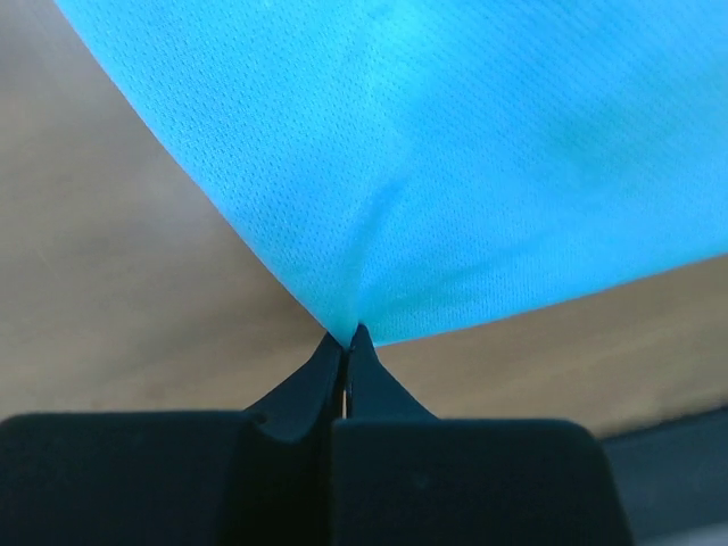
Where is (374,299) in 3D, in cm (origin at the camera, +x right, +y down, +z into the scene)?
(0.2, 0.7, 13.9)

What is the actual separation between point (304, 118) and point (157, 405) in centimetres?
13.9

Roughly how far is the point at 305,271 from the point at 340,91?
50mm

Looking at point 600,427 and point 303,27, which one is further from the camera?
point 600,427

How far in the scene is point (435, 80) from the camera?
4.23 inches

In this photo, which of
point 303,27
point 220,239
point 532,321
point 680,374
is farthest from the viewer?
point 680,374

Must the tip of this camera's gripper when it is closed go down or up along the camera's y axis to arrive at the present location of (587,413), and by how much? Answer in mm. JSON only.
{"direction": "down", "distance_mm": 47}

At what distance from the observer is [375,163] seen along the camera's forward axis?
0.381 feet

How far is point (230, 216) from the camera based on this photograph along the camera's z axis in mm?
120

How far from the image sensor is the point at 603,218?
0.133 metres

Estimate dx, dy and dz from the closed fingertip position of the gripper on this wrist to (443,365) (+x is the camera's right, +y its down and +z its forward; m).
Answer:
(0.038, 0.018, 0.037)

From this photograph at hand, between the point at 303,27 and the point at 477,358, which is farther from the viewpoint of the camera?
the point at 477,358

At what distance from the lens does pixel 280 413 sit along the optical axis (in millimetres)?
77

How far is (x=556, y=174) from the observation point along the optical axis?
4.88 inches

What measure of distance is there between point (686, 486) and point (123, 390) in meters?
0.304

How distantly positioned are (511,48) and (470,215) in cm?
4.4

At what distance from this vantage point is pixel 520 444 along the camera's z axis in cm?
3.2

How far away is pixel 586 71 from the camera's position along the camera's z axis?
110 mm

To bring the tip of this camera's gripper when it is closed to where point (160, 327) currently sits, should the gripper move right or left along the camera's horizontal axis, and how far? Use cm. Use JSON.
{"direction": "left", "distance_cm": 6.8}

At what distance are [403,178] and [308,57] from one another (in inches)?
1.49

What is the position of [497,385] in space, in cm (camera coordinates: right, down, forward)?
(5.8, 4.7, 19.7)

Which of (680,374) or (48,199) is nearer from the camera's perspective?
(48,199)

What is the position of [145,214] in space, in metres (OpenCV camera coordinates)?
(-0.067, -0.019, 0.134)

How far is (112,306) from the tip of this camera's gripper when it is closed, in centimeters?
8.2

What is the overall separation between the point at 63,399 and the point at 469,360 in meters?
0.166

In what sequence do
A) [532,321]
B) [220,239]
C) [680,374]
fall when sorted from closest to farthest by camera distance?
1. [220,239]
2. [532,321]
3. [680,374]

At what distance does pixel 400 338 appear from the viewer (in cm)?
15.0
